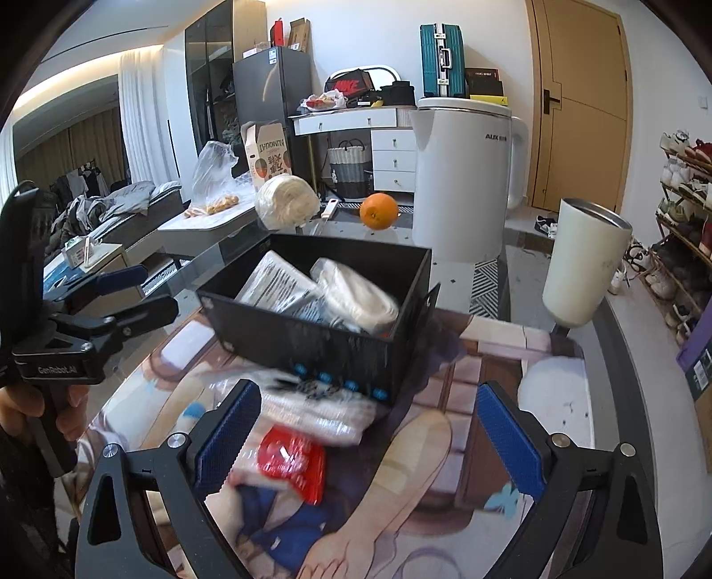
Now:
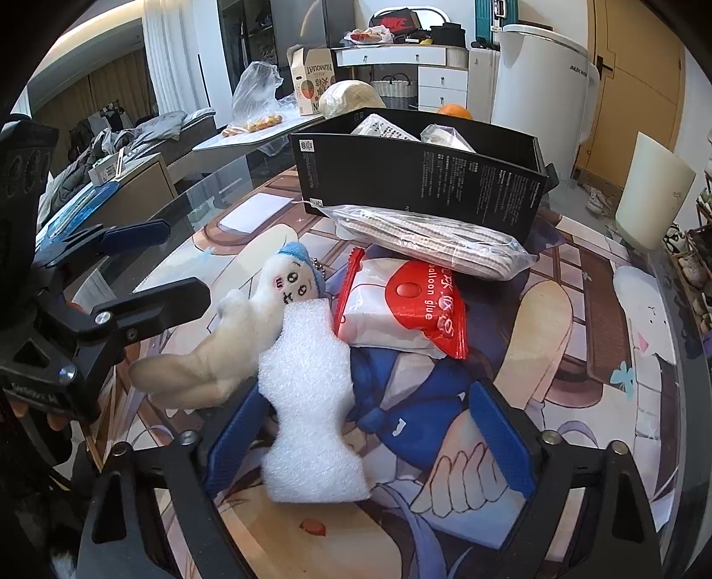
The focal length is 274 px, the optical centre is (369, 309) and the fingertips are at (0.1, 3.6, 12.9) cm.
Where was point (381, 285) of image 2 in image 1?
[257, 443]
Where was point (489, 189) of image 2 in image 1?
[344, 350]
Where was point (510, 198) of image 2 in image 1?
[365, 357]
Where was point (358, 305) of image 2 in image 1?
[240, 461]
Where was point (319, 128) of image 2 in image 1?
[223, 275]
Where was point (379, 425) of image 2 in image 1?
[263, 540]
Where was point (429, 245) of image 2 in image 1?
[285, 418]
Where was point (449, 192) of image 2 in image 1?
[315, 351]
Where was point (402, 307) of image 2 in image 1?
[268, 466]
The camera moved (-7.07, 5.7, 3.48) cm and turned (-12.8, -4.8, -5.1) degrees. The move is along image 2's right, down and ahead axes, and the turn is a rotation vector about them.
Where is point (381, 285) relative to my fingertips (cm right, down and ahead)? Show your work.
In image 1: (257, 443)
Lens distortion: too large to triangulate
Depth by eye ≈ 13.4 cm
Right of the camera = (x - centre x) × depth / focal length = (381 - 369) × 13.4 / 274 = 0.6 cm
Down from the camera = (y - centre y) × depth / focal length = (285 - 309) × 13.4 / 274 = -1.2 cm
From the fingertips = (right, down, depth) - fingertips = (0.6, -1.2, 13.4) - (0.1, 3.6, 12.9) = (0.5, -4.8, 0.5) cm
Would closing now pinch that exact spot? no
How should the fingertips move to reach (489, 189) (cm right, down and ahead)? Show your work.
In image 1: (344, 350)
Lens distortion: too large to triangulate
Depth by eye ≈ 13.6 cm
Right of the camera ≈ 6.9 cm
Down from the camera ≈ -6.9 cm
From the fingertips = (right, down, depth) - fingertips = (6.9, -6.9, 13.6) - (0.1, 3.6, 12.9) = (6.8, -10.5, 0.7) cm
Would closing now pinch that exact spot? no
